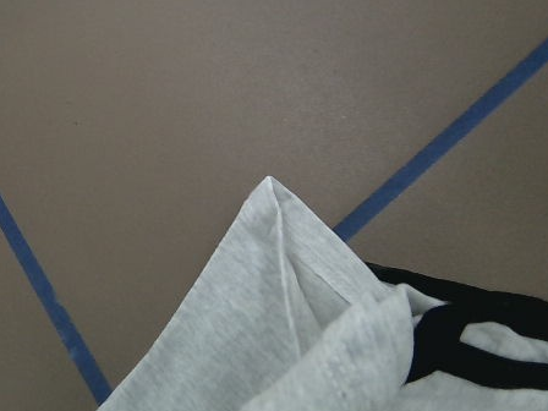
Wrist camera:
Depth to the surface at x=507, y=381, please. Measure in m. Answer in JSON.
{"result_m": 0.243}

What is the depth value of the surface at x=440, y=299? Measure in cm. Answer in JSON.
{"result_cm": 26.5}

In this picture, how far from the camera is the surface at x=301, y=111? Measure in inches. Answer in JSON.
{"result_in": 12.9}

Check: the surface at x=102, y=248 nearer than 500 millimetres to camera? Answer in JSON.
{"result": true}

